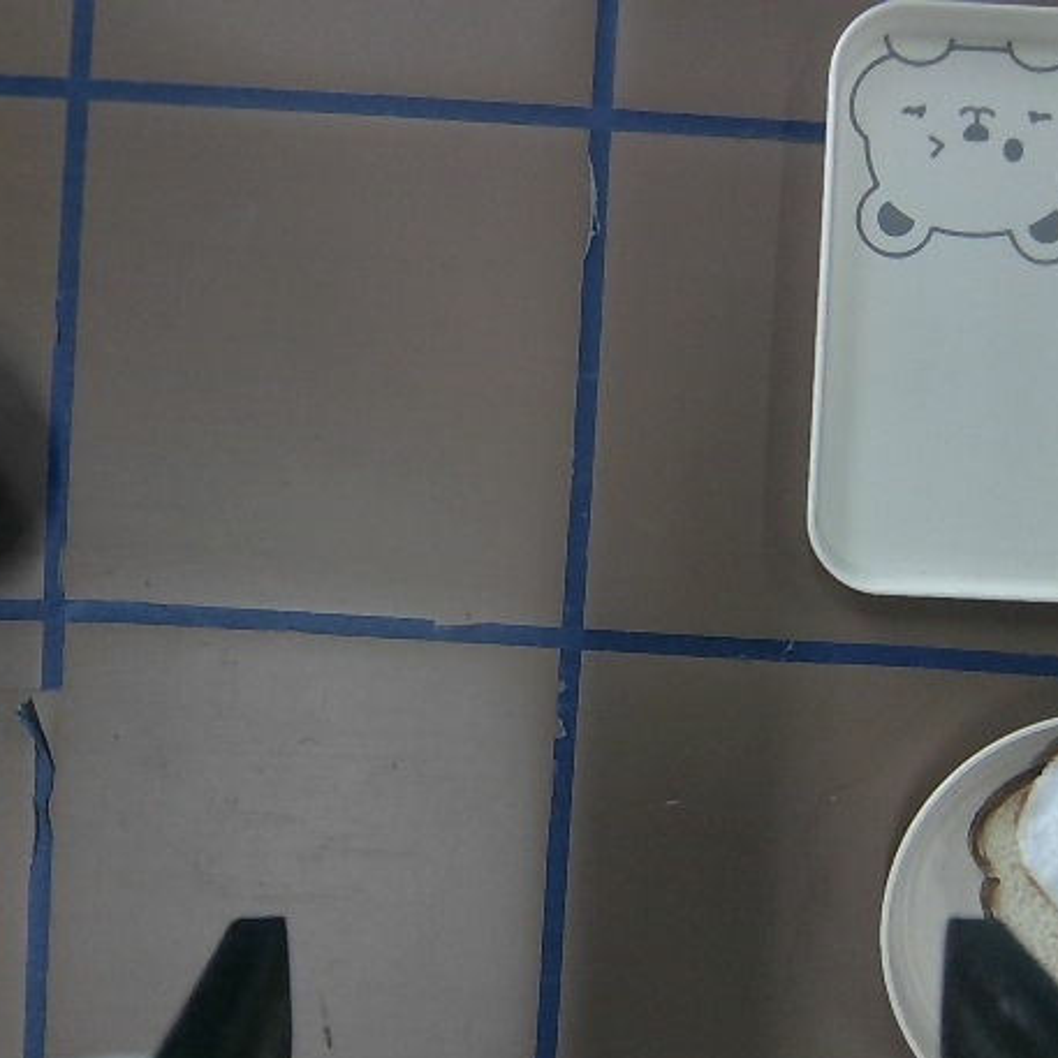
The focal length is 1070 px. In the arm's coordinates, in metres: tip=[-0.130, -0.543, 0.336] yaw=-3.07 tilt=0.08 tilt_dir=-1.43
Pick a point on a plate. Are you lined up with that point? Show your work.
Plate: pixel (931, 885)
Going straight down, the gripper lands at: (557, 667)
Offset right in the image ≈ 0.172 m
Offset up in the image ≈ -0.103 m
Image right, in the arm's axes = (cos(yaw), sin(yaw)) = (cos(-3.07), sin(-3.07)) = (-0.997, -0.072)
Image up, in the arm's axes = (-sin(yaw), cos(yaw)) = (0.072, -0.997)
Move = offset right × image right + offset up × image up = 0.172 × (-0.997, -0.072) + (-0.103) × (0.072, -0.997) = (-0.179, 0.090) m
Goal = tip + move = (-0.130, -0.543) + (-0.179, 0.090) = (-0.309, -0.453) m
Distance to move = √((-0.179)² + 0.090²) = 0.200 m
Lined up (within 0.02 m)? 0.200 ≥ 0.02, so no
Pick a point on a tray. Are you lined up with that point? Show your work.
Tray: pixel (1036, 394)
Going straight down, the gripper lands at: (557, 667)
Offset right in the image ≈ 0.223 m
Offset up in the image ≈ 0.124 m
Image right, in the arm's axes = (cos(yaw), sin(yaw)) = (cos(-3.07), sin(-3.07)) = (-0.997, -0.072)
Image up, in the arm's axes = (-sin(yaw), cos(yaw)) = (0.072, -0.997)
Move = offset right × image right + offset up × image up = 0.223 × (-0.997, -0.072) + 0.124 × (0.072, -0.997) = (-0.213, -0.140) m
Goal = tip + move = (-0.130, -0.543) + (-0.213, -0.140) = (-0.343, -0.683) m
Distance to move = √((-0.213)² + (-0.140)²) = 0.255 m
Lined up (within 0.02 m)? 0.255 ≥ 0.02, so no
